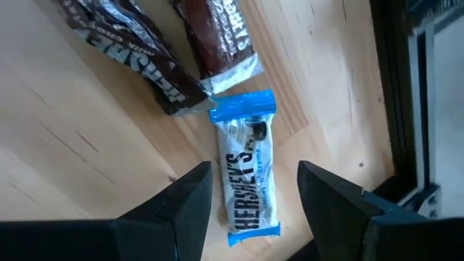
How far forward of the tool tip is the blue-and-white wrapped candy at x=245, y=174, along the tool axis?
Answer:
~1.1 centimeters.
